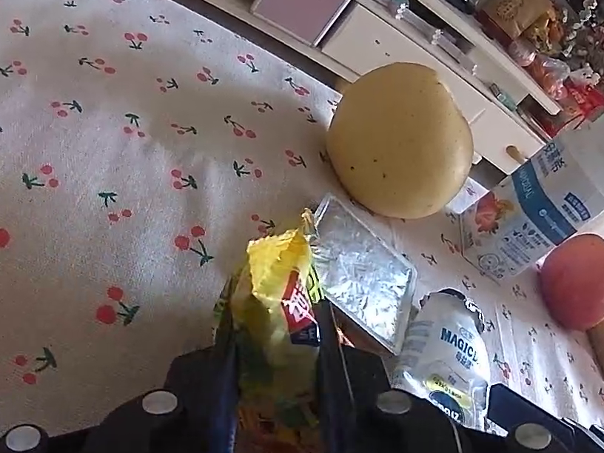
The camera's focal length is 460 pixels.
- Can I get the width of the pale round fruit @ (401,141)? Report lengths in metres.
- Looks like 0.073 meters.
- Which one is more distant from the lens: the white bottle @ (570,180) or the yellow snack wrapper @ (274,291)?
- That's the white bottle.
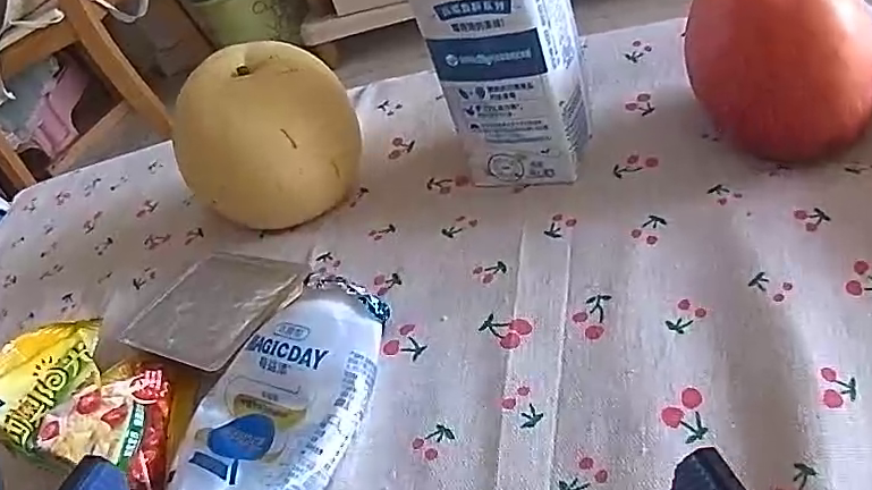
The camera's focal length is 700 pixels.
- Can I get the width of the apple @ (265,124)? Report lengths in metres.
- Looks like 0.077 meters.
